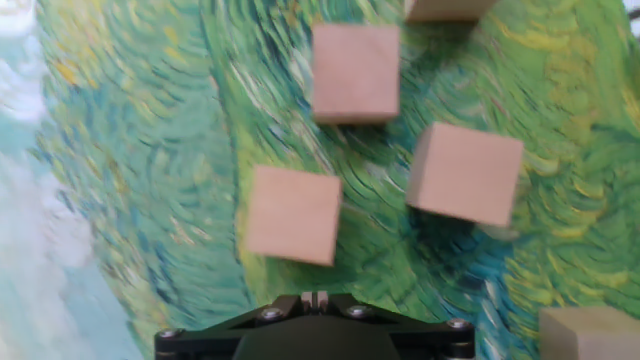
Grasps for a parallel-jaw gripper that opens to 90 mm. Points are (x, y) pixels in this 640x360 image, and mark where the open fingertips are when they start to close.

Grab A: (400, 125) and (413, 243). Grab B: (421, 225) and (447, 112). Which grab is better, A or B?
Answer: B

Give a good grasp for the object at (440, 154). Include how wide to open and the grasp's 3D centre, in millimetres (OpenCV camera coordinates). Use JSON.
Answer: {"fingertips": [[453, 114], [464, 234]], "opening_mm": 88, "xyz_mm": [100, -1, 332]}

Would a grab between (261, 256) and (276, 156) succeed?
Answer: Yes

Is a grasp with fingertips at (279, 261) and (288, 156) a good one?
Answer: Yes

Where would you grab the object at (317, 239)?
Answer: [[240, 202], [351, 218]]

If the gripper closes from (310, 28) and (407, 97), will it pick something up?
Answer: Yes

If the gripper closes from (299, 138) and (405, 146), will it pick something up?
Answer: No

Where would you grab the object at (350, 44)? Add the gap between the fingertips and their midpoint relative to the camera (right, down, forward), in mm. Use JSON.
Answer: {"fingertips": [[300, 78], [406, 79]], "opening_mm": 78, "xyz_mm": [23, -71, 332]}

